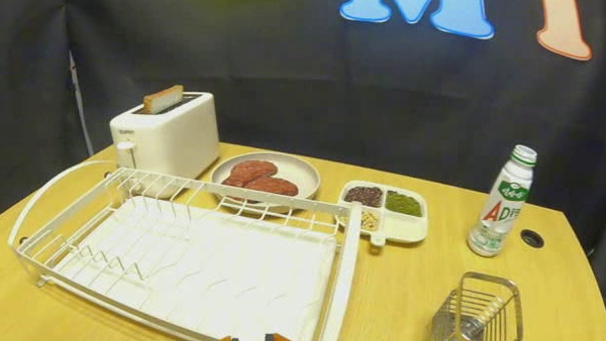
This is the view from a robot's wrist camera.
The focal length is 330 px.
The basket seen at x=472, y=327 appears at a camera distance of 0.308 m.
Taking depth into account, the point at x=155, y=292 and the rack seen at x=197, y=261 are 0.075 m apart.
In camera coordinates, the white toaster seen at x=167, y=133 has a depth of 0.493 m.
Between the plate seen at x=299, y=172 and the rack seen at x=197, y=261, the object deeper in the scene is the plate.
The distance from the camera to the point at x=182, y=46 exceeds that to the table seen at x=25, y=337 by 0.530 m.
